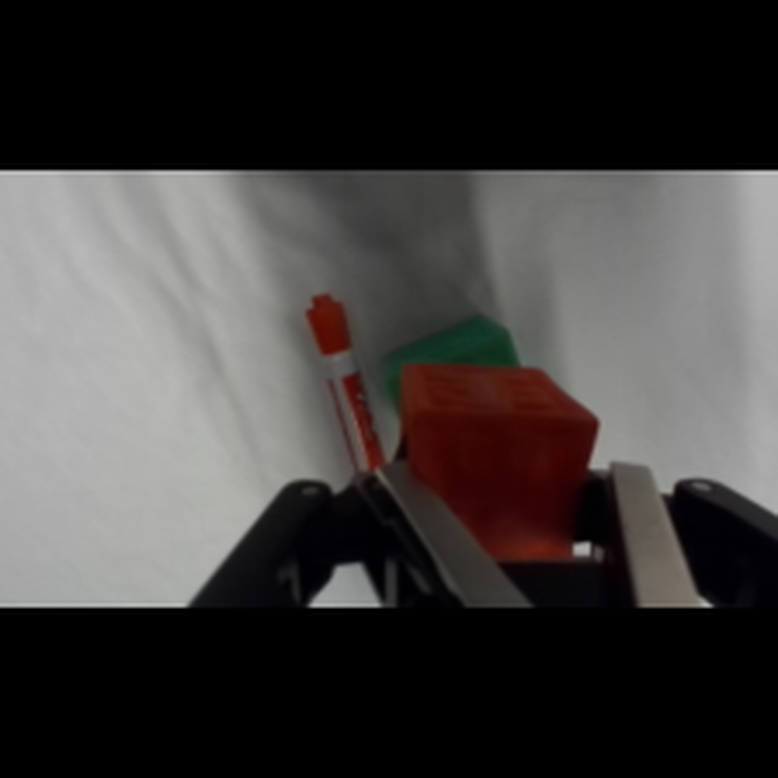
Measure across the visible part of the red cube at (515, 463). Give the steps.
Actual size: about 4.8 cm
Edge pixels: (411, 463), (585, 463)
Size in pixels = 585 - 411 = 174 px
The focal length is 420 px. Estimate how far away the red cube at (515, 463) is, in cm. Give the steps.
Depth = focal length * actual size / size in pixels = 420 * 4.8 / 174 = 11.6 cm
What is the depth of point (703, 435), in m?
0.230
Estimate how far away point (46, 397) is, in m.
0.227
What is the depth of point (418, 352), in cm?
20.0
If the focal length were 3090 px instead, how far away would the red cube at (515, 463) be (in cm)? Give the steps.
Depth = focal length * actual size / size in pixels = 3090 * 4.8 / 174 = 85.2 cm
